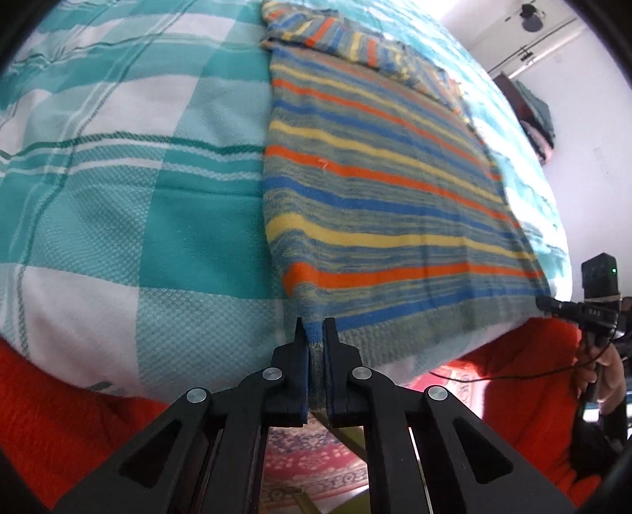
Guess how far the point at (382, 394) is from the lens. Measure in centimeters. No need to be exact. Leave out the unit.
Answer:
7
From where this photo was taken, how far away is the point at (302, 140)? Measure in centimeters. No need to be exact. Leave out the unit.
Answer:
19
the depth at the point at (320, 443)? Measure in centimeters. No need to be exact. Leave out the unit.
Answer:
61
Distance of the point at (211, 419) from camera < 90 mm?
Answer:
yes
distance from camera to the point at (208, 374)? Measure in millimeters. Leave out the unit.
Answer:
118
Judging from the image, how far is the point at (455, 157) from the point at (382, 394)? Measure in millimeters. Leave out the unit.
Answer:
362
